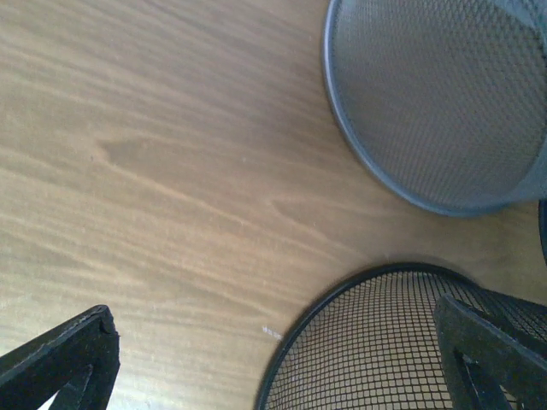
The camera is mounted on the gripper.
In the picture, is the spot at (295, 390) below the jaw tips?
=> Yes.
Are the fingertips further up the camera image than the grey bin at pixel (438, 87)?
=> No.
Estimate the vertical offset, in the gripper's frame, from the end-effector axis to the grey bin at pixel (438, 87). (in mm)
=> You'd move 40 mm up.
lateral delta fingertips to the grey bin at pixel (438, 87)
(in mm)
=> Estimate: 131 mm right.
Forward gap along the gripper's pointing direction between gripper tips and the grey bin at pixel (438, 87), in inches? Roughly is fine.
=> Around 8 in forward.
